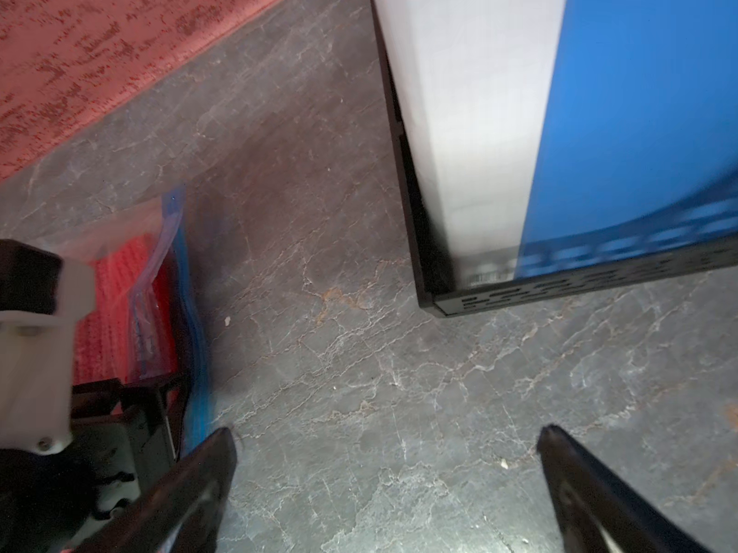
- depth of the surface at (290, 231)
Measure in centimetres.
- 27.9 cm
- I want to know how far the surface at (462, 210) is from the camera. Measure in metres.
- 0.134 m
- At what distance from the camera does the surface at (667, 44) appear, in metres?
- 0.075 m
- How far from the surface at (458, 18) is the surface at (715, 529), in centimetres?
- 26.0 cm
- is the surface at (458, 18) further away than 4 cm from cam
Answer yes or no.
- yes
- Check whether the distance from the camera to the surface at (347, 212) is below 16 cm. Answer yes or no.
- no
